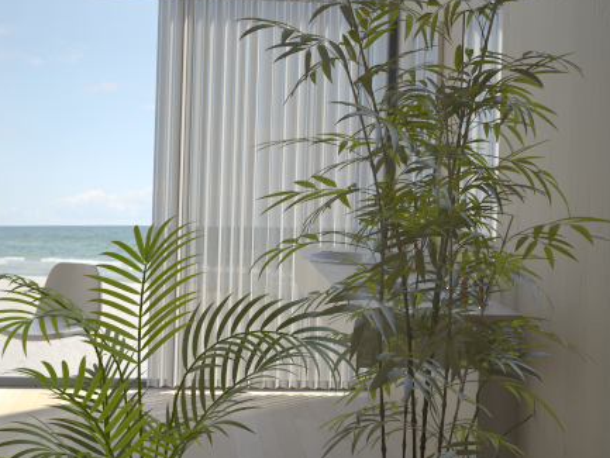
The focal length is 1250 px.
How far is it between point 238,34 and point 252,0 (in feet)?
0.63

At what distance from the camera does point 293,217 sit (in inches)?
253

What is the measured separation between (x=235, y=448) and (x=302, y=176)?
164 centimetres

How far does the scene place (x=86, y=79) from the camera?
54.1 feet

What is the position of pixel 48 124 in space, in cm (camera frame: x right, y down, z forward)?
(-340, -139, 1647)

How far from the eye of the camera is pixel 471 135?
481cm

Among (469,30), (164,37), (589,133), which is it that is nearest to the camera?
(589,133)

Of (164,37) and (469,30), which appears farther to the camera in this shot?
(164,37)

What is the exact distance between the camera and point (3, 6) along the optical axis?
16.3 m

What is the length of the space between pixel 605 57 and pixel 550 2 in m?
0.56

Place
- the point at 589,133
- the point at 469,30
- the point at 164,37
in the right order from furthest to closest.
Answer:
the point at 164,37 → the point at 469,30 → the point at 589,133

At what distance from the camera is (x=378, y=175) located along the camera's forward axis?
6479mm

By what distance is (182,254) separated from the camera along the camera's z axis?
6.45 meters

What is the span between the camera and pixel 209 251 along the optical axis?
21.2ft

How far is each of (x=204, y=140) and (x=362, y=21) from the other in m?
3.82

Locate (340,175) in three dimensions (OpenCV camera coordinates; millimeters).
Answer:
(183, -280, 6479)

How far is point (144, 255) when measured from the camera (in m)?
2.61

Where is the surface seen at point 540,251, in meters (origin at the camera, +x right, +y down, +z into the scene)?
(0.72, 0.07, 3.83)

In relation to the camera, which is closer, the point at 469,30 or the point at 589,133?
the point at 589,133

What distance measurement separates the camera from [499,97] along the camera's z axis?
274cm

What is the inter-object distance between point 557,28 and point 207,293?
320 centimetres

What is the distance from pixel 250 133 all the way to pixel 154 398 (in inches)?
56.0
